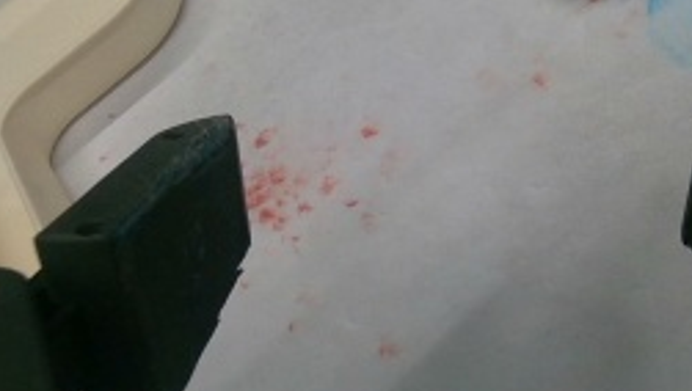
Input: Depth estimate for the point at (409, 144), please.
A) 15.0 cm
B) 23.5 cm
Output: A
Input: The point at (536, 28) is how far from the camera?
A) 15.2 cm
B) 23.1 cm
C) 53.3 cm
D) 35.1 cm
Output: A
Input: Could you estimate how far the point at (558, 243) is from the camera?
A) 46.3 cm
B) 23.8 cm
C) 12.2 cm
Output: C
